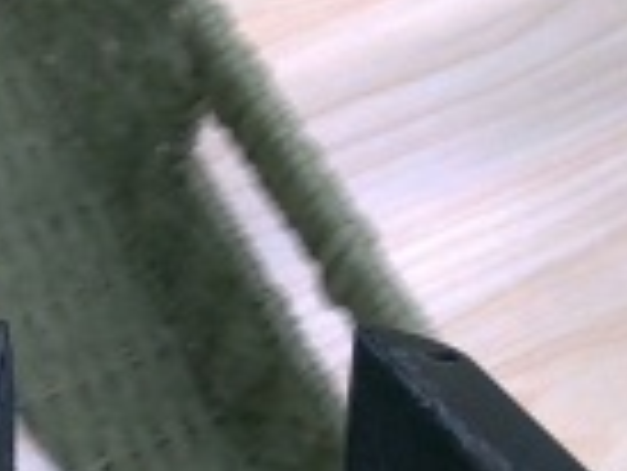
Need depth of pixel (2,253) from the camera.
The camera is 278 millimetres from pixel (2,253).

Please tell me the depth of pixel (501,189) as seen from the camera.
I'd say 341 millimetres.

What's the depth to pixel (386,34)?
The camera is 362 millimetres from pixel (386,34).

So how far away from us is pixel (386,176) in this picture?
About 333 millimetres from the camera.

depth of pixel (121,418)
264 millimetres from the camera.

Distance of pixel (189,368) from the lens?
Close to 277 millimetres.

Estimate the true distance between pixel (189,368) and pixel (446,70).
roughly 145 millimetres

I need to know: is pixel (446,70) over 300 millimetres from the camera? Return a boolean.
True

